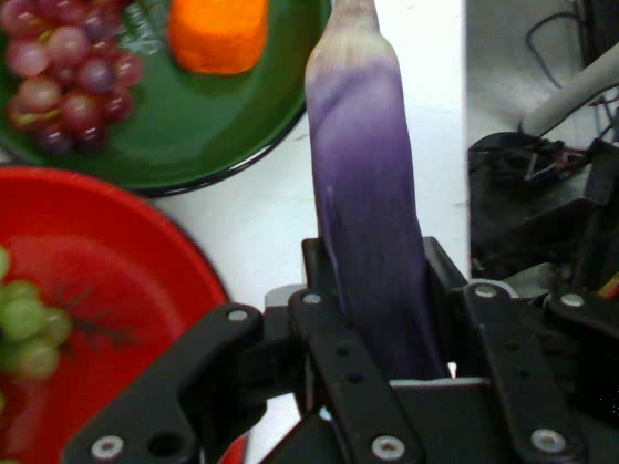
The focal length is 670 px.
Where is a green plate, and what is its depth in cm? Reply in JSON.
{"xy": [196, 129], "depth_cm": 39.8}
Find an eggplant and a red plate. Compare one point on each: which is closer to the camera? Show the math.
Eggplant: at (361, 156), depth ≈ 17.3 cm
Red plate: at (99, 248), depth ≈ 37.1 cm
Comparison: 17.3 < 37.1
Answer: eggplant
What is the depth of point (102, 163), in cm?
38.2
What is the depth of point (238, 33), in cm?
37.4
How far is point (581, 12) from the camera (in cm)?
110.7
